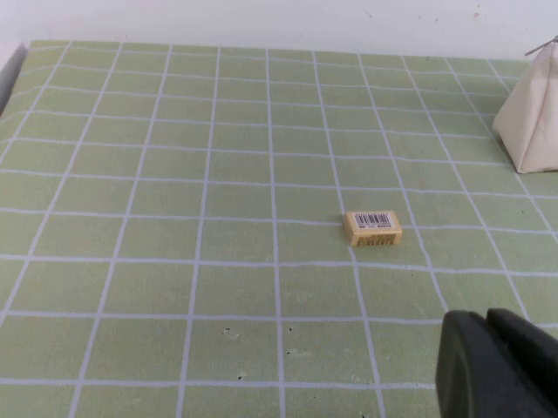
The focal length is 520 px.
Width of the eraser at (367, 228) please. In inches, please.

0.9

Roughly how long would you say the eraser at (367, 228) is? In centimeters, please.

3.5

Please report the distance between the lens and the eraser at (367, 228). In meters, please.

0.335

